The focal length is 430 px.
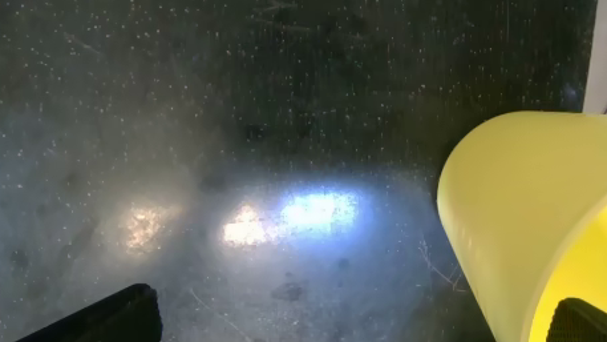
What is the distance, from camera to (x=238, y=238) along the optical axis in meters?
0.152

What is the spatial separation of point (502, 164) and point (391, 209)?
0.052 metres

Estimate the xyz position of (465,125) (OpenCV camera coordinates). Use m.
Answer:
(0.057, -0.016, 0.149)

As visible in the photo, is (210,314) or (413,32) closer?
(413,32)

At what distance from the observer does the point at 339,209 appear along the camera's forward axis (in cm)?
15.3

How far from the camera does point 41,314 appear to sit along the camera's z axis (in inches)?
6.05

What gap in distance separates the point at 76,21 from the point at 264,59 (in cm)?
5.4

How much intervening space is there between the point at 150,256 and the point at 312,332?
67 mm

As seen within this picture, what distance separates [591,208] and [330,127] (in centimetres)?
8.8

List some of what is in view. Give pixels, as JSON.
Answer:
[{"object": "yellow cup", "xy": [516, 213]}]

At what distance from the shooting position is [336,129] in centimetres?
14.6

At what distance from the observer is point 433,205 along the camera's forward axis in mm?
156

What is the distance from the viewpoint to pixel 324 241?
156 millimetres

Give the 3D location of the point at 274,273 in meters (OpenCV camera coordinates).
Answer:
(-0.010, 0.037, 0.157)

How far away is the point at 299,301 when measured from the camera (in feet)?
0.529

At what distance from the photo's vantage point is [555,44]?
144 mm
